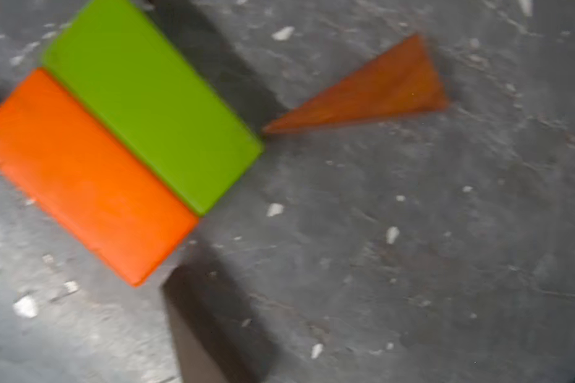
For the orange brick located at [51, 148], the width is 2.8 cm.
